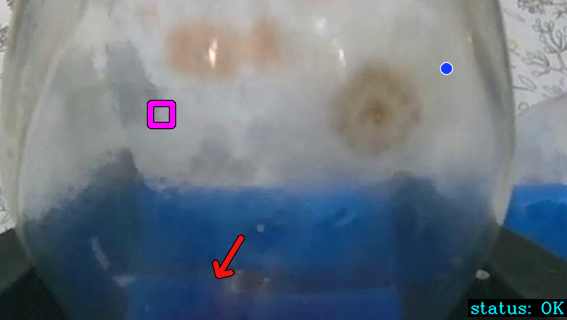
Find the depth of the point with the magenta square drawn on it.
The point with the magenta square drawn on it sits about 0.068 meters away.
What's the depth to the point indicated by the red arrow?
0.079 meters.
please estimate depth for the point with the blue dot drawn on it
About 0.074 meters from the camera.
